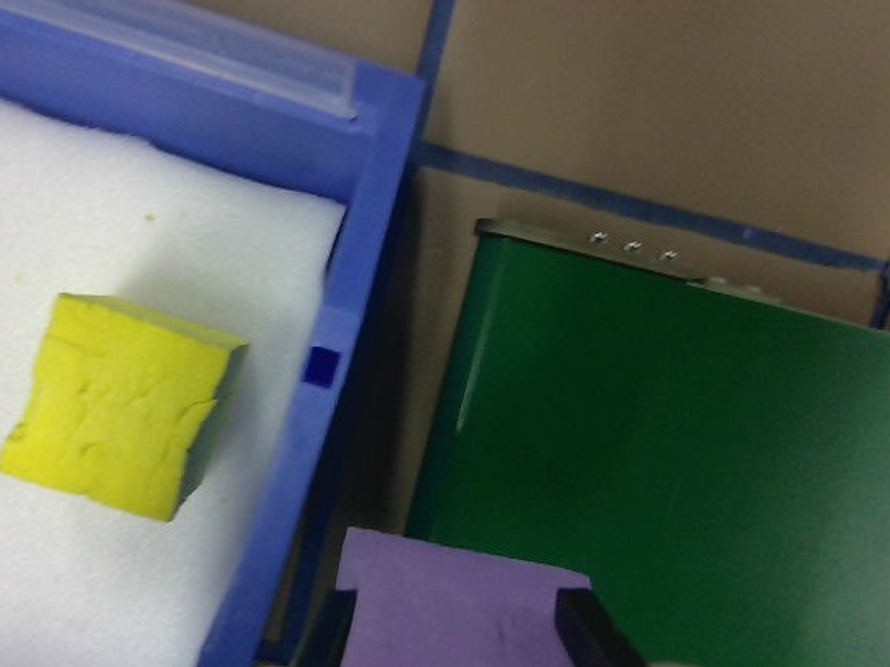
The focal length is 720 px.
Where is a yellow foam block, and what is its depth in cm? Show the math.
Position in the image: (127, 375)
Edge pixels: (34, 373), (197, 432)
Apparent span = √((197 - 34)² + (432 - 373)²) = 173 px
Actual span ≈ 5.3 cm
Distance from the camera = focal length · actual span / apparent span = 720 · 5.3 / 173 = 22.1 cm
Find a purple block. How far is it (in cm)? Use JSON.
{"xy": [454, 656], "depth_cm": 13.7}
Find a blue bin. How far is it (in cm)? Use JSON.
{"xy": [341, 147], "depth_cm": 25.9}
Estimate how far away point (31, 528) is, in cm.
29.0
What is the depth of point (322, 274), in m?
0.29
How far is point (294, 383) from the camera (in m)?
0.29
